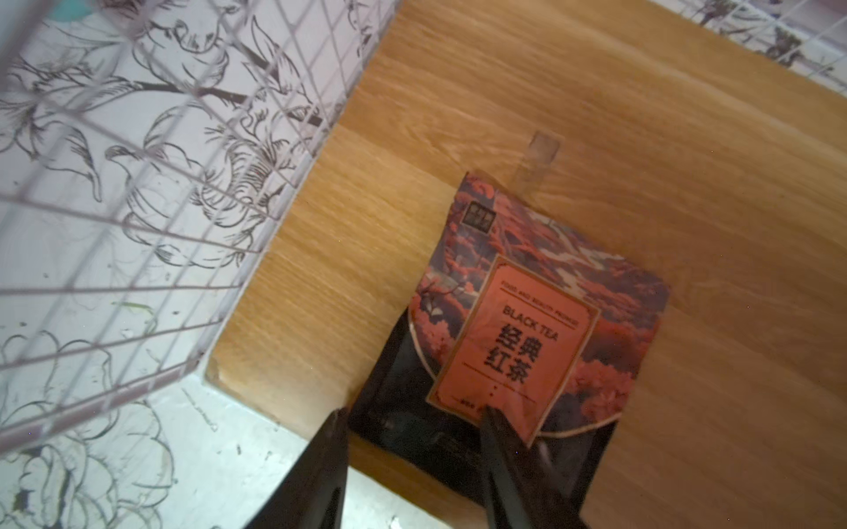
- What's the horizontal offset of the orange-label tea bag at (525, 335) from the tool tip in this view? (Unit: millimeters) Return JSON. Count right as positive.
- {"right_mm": 35}
